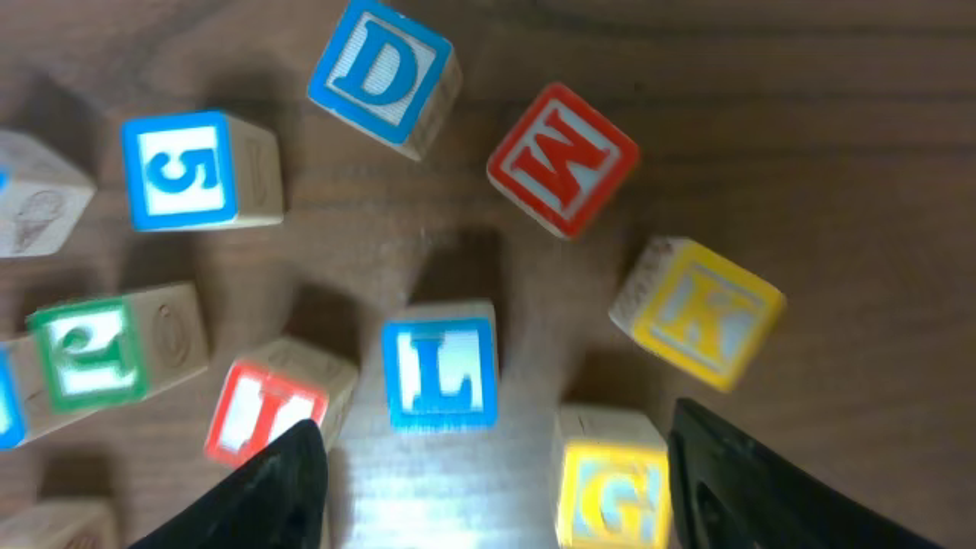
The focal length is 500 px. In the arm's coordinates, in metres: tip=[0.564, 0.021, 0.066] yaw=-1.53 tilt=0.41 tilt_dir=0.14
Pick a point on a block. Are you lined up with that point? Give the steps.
Block: pixel (696, 307)
Where the gripper would land: (489, 397)
Error right in the picture ≈ 0.054 m
Error up in the picture ≈ 0.026 m
Picture right, in the arm's axes = (cos(yaw), sin(yaw)) = (cos(-1.53), sin(-1.53)) = (0.041, -0.999)
Picture up, in the arm's axes = (-sin(yaw), cos(yaw)) = (0.999, 0.041)
Move = error right × picture right + error up × picture up = 0.054 × (0.041, -0.999) + 0.026 × (0.999, 0.041) = (0.028, -0.053) m
Goal = tip + move = (0.564, 0.021) + (0.028, -0.053) = (0.592, -0.032) m
Length of the move = √(0.028² + (-0.053)²) = 0.060 m
Lined up (within 0.02 m)? 0.060 ≥ 0.02, so no
